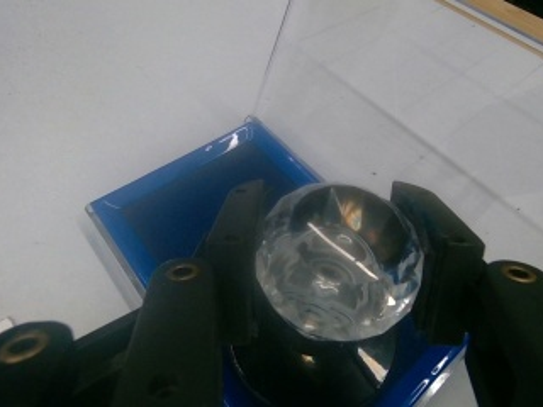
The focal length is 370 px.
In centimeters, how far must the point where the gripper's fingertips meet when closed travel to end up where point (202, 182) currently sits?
7.1

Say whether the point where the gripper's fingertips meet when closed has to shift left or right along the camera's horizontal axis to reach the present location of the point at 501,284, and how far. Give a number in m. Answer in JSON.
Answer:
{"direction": "right", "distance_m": 0.026}

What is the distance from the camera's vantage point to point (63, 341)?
2.47 inches

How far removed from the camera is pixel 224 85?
22.3 cm

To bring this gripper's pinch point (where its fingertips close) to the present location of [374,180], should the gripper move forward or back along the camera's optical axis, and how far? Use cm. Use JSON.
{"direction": "forward", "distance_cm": 7.2}

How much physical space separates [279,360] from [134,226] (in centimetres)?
8.4

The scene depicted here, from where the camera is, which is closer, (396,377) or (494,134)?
(396,377)

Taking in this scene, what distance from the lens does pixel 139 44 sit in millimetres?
243

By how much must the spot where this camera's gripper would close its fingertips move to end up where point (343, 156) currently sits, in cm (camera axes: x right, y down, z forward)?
(2.1, -3.3, 8.0)

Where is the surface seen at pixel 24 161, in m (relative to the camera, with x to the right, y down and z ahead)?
(-0.119, -0.020, 0.185)

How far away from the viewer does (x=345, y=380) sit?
9.4 cm

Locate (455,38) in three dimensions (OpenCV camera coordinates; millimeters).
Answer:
(136, -122, 262)

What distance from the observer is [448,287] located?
77mm

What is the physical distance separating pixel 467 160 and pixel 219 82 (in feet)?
0.49

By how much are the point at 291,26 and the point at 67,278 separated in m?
0.21

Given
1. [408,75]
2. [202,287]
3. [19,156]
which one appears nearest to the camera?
[202,287]

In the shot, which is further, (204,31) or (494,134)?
(204,31)

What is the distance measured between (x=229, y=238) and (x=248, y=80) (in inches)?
6.50

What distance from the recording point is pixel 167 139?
196 millimetres

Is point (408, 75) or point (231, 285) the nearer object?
point (231, 285)

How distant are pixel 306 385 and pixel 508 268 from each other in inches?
2.21

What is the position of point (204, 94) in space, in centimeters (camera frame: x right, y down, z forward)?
(-3.8, -6.4, 21.7)

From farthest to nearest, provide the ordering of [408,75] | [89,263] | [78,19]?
[78,19], [408,75], [89,263]

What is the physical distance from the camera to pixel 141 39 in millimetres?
246

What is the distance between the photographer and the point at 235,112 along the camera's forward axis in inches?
8.25

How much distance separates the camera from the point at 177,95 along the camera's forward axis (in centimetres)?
21.6

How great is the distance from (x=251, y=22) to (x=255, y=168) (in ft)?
0.49
